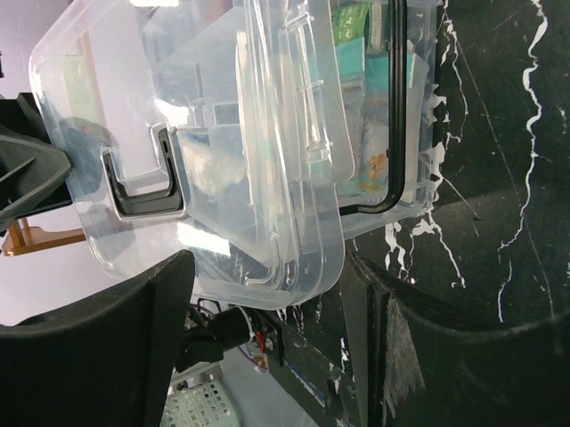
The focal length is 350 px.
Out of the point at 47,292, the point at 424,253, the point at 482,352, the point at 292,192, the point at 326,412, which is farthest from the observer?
the point at 47,292

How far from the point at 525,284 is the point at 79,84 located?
12.17 inches

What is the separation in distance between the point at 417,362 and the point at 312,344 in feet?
1.259

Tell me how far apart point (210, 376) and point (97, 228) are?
719 millimetres

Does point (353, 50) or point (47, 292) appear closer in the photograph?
point (353, 50)

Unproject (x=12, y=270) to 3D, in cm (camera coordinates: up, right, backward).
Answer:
(-10.4, -52.7, -66.9)

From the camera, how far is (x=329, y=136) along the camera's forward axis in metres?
0.141

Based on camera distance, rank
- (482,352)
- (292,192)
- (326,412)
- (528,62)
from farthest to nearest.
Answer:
1. (326,412)
2. (528,62)
3. (292,192)
4. (482,352)

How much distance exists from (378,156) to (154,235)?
15.1cm

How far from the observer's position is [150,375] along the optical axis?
9.7cm

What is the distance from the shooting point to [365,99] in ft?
0.737

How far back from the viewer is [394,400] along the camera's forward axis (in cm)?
8.2

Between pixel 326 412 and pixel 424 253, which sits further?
pixel 326 412

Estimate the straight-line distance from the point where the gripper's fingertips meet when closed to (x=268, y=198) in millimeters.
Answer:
25

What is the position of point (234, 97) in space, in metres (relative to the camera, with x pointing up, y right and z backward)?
(0.052, -0.022, -0.153)

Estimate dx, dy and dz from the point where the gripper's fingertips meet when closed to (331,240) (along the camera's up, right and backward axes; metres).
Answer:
(0.007, 0.028, -0.001)

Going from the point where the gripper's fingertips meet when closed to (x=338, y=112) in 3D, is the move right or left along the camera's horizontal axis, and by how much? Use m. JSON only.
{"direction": "right", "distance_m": 0.030}

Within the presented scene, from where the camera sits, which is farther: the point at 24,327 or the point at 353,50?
the point at 353,50

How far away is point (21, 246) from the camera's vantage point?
0.455 meters

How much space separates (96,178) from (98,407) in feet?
0.727

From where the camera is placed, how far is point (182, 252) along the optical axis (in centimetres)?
13.8

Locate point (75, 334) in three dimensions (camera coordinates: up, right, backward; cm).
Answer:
(-2.1, -3.7, -6.1)

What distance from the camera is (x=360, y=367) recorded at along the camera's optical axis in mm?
114

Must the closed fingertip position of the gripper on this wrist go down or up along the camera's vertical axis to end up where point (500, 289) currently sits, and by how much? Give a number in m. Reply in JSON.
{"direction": "down", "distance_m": 0.027}

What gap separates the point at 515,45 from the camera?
0.175 m

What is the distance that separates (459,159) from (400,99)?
0.080 metres

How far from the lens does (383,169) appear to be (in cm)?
22.6
